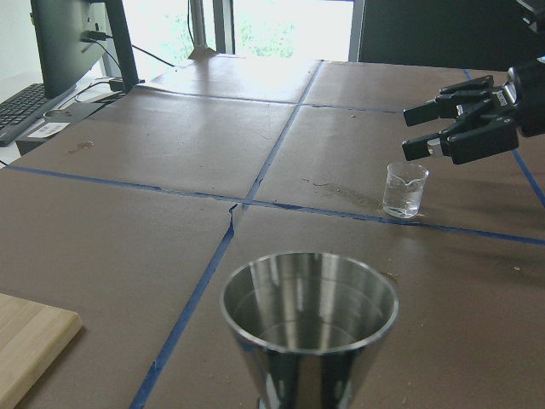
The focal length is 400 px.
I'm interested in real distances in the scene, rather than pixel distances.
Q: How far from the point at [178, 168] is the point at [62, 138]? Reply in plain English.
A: My estimate is 257 millimetres.
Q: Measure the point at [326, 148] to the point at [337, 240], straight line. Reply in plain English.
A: Best guess: 253 millimetres.
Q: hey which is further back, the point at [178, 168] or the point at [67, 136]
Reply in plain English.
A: It would be the point at [67, 136].
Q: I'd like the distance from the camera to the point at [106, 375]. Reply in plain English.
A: 325 millimetres or so.
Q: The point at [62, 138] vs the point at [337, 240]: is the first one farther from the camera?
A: yes
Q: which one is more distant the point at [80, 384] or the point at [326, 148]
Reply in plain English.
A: The point at [326, 148] is further.
